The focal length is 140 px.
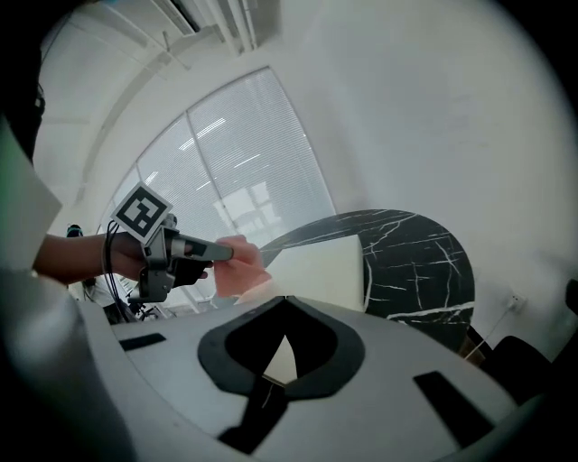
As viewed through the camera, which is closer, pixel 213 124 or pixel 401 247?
pixel 401 247

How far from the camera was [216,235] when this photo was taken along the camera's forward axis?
149.4 cm

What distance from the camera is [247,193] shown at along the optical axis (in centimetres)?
136.4

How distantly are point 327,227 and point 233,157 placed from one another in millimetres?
1229

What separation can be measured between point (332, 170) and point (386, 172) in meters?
0.569

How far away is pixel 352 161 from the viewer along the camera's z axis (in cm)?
115.5

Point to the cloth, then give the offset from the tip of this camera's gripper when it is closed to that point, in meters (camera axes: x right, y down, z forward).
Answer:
(237, 266), offset (-0.088, 0.020, 0.140)

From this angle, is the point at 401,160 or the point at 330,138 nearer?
the point at 401,160

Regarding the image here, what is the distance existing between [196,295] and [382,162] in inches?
100.62

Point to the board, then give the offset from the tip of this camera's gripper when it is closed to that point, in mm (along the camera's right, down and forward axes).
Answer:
[321, 266], offset (76, 25, 164)

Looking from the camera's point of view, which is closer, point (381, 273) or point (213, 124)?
point (381, 273)

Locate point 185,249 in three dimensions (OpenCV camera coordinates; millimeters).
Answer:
(-154, 32, 177)

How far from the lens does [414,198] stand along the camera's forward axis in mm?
586

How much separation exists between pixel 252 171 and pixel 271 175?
0.654 feet

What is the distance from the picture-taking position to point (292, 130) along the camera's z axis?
1.183 meters

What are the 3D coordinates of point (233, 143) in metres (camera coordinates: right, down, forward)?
(-0.561, -0.879, 1.231)

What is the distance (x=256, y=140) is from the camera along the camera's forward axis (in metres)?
1.220

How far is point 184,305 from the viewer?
67.40 inches

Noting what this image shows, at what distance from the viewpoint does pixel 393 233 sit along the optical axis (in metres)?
0.349
